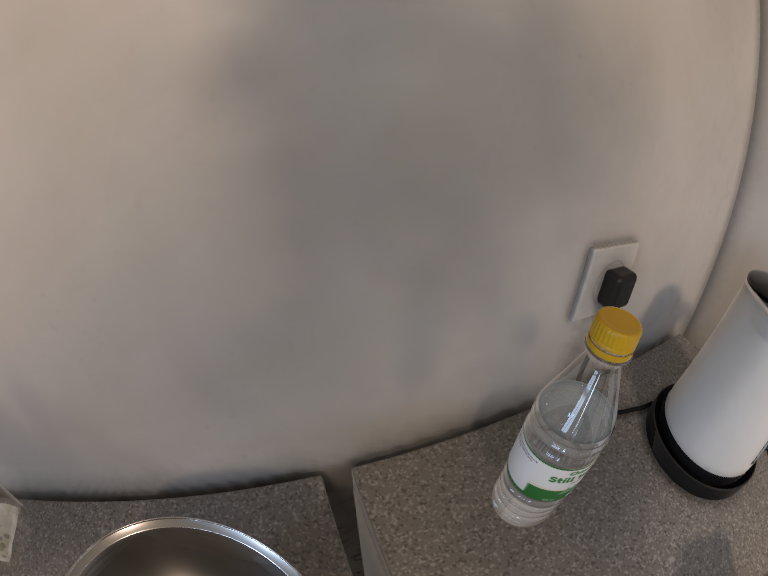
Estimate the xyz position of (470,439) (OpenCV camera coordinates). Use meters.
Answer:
(0.092, 0.161, 0.356)

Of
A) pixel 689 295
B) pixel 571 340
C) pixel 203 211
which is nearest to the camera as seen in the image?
pixel 203 211

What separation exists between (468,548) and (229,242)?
0.996 feet

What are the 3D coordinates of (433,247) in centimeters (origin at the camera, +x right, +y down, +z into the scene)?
(3.4, -2.7, 24.3)

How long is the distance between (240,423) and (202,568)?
12.8 cm

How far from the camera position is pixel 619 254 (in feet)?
1.019

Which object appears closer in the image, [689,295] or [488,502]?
[488,502]

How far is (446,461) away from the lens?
0.333m

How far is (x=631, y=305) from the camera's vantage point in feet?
1.276

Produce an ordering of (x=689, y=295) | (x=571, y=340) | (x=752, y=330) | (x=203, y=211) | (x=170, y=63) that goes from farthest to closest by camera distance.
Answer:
1. (x=689, y=295)
2. (x=571, y=340)
3. (x=752, y=330)
4. (x=203, y=211)
5. (x=170, y=63)

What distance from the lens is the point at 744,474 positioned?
234 millimetres

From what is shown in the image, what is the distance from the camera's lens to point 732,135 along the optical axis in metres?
0.315

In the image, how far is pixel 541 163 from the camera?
23.7 cm

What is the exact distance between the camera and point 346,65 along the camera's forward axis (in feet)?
0.544

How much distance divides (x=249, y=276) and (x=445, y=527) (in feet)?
0.871

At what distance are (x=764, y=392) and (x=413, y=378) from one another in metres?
0.348

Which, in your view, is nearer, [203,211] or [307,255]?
[203,211]

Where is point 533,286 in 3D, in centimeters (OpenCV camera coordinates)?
(13.1, -0.1, 29.9)

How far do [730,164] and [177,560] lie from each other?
0.799 m

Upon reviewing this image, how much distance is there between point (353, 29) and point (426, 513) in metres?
0.367

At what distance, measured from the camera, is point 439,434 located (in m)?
0.369

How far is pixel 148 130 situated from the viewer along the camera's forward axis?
14.7 cm

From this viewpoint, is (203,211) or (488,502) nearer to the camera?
(203,211)
